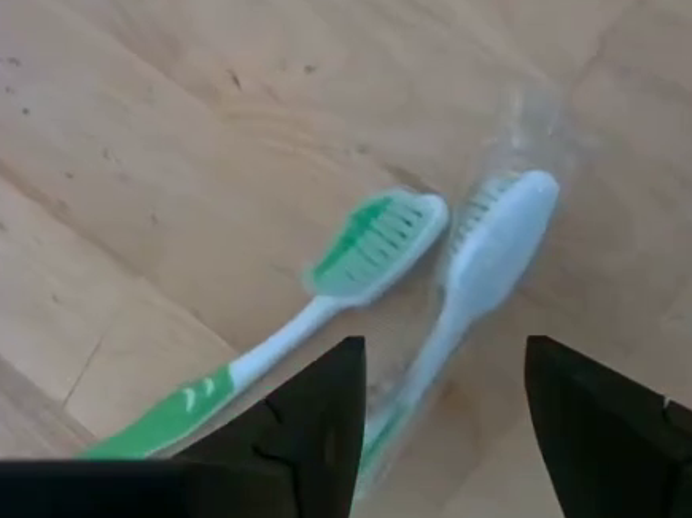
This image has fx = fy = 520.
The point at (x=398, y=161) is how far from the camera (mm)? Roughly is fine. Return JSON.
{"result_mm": 119}
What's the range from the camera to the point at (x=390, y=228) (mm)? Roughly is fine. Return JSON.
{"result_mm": 113}
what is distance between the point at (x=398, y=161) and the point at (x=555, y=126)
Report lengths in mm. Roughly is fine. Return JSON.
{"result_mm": 36}
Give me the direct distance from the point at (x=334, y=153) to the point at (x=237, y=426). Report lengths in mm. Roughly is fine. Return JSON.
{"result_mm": 74}
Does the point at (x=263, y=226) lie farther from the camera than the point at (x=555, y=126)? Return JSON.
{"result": true}
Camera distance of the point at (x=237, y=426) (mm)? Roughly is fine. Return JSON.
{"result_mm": 68}
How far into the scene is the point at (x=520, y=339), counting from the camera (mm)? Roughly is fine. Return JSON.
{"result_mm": 113}
